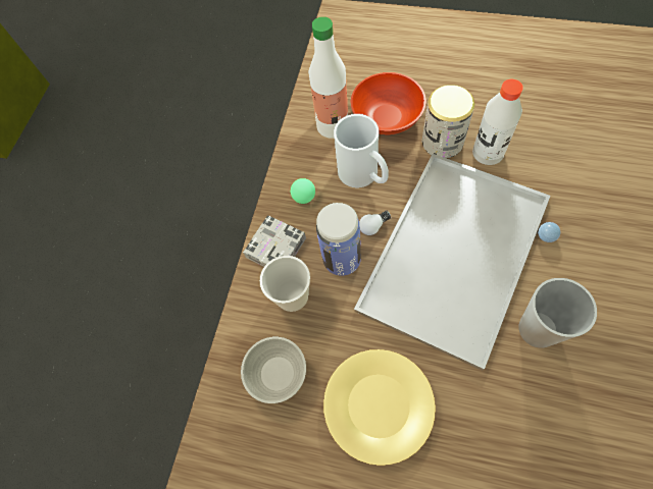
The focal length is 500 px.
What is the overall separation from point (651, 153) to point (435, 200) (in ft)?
1.26

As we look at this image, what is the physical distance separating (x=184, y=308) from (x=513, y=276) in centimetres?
125.7

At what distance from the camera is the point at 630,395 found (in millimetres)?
694

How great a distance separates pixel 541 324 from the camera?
637mm

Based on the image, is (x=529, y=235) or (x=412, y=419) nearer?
(x=412, y=419)

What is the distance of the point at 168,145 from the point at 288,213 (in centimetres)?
136.9

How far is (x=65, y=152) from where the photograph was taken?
2072mm

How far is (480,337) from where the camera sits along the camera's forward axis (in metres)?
0.74

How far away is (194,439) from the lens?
2.344 ft

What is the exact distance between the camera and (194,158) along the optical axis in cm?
200.8

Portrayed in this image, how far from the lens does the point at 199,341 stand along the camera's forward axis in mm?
1682

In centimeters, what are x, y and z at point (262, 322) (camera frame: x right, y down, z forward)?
(-10.0, 12.3, 78.1)

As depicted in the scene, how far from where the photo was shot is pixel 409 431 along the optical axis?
688mm

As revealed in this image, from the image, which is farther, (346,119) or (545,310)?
(346,119)

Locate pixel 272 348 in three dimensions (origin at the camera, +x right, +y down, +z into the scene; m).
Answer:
(-0.081, 0.157, 0.746)

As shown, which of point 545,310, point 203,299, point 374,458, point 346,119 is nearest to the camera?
point 374,458

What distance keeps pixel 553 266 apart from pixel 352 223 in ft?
1.12
